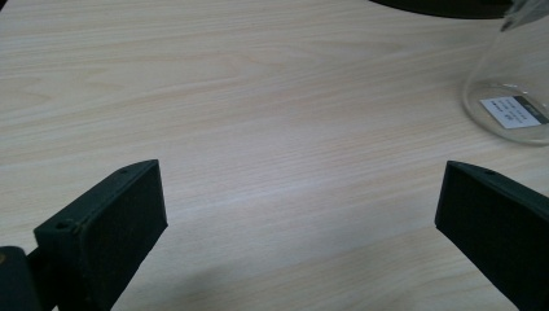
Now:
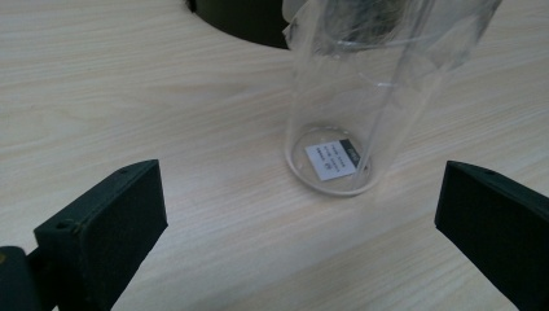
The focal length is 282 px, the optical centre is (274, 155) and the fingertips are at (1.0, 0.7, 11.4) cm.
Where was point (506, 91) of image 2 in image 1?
out of view
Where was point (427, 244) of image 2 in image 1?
out of view
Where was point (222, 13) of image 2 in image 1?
out of view
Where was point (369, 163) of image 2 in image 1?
out of view
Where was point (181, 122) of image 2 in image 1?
[352, 72]
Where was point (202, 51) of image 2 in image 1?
[349, 13]
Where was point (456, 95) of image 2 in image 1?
out of view
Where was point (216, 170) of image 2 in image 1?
[399, 113]
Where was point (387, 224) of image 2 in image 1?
out of view
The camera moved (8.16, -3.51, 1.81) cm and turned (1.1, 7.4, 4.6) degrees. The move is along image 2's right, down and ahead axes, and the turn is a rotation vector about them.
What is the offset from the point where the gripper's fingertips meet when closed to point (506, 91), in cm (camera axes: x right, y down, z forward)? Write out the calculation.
In image 1: out of view, so can't triangulate
Estimated depth ≈ 22.7 cm
Right of the camera ≈ 18.9 cm
Down from the camera ≈ -5.2 cm
Offset = (right, down, depth) - fingertips = (18.9, -5.2, 22.7) - (1.0, 0.7, 11.4) = (17.9, -5.9, 11.3) cm
Would the fingertips close on that exact spot? no
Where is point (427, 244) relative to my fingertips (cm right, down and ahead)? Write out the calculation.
In image 1: out of view, so can't triangulate
Estimated depth ≈ 13.8 cm
Right of the camera = (x - centre x) · depth / focal length = (427 - 274) · 13.8 / 282 = 7.5 cm
Down from the camera = (y - centre y) · depth / focal length = (244 - 155) · 13.8 / 282 = 4.4 cm
Offset = (right, down, depth) - fingertips = (7.5, 4.4, 13.8) - (1.0, 0.7, 11.4) = (6.5, 3.7, 2.4) cm
Would the fingertips close on that exact spot? no
